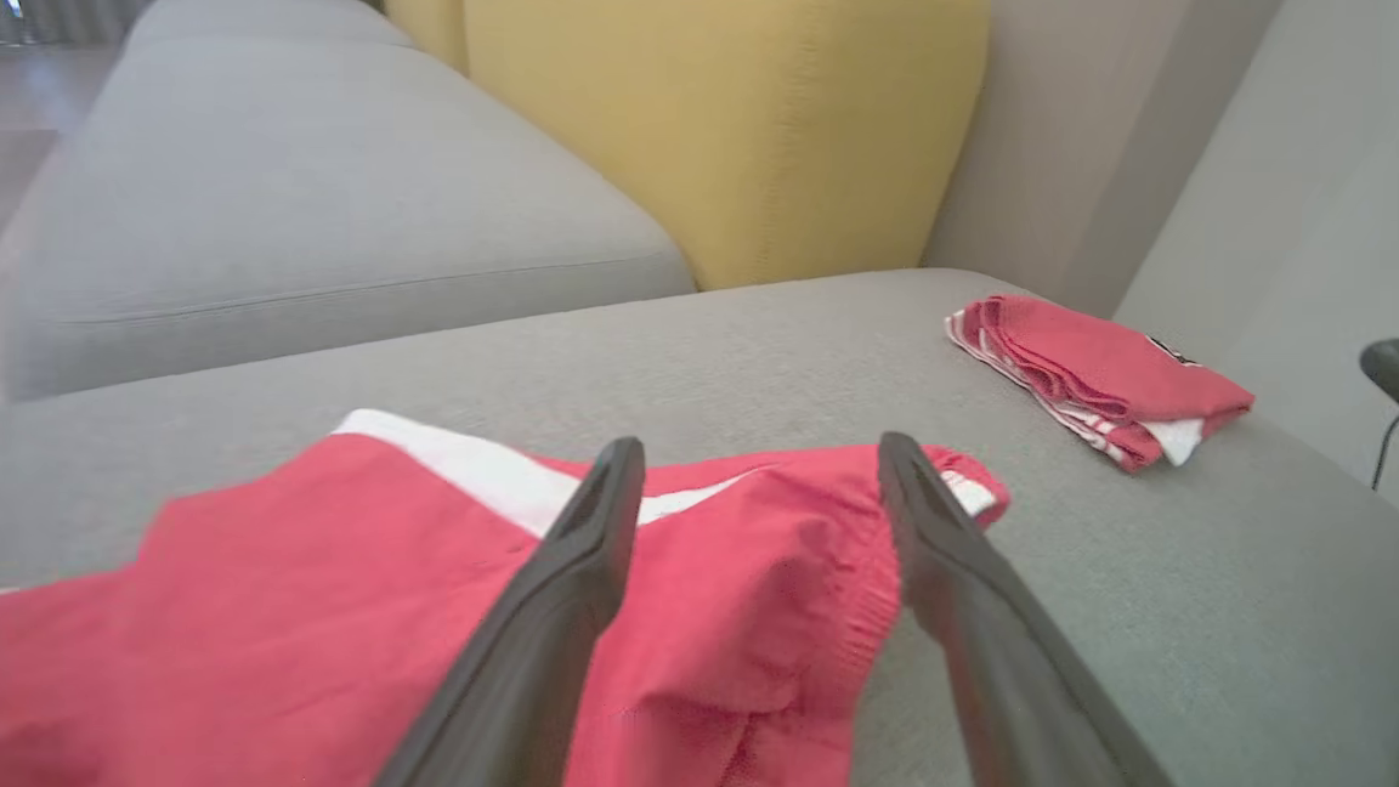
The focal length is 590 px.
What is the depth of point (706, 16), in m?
0.615
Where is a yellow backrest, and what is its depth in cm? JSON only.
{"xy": [734, 98], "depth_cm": 60.7}
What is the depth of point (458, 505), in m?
0.217
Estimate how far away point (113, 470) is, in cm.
23.4
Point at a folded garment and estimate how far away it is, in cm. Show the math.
Position in the image: (1098, 369)
Endpoints: (956, 312), (1203, 438)
Size in pixels = sqrt((1203 - 956)^2 + (438 - 312)^2) = 277 px
Real size: about 18.6 cm
Depth = focal length * real size / size in pixels = 590 * 18.6 / 277 = 39.6 cm
